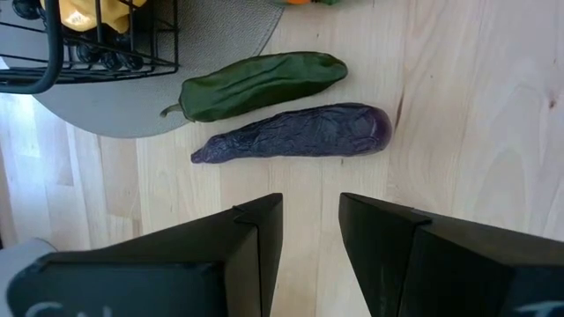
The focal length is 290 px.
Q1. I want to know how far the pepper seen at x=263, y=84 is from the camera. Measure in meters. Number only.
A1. 0.189

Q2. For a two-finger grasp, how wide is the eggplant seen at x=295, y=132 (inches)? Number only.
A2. 1.2

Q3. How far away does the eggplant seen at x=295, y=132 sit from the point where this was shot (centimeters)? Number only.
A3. 18.4

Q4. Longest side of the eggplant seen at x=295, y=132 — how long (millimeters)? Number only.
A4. 133

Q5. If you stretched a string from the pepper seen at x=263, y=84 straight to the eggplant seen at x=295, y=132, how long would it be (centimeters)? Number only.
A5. 3.9

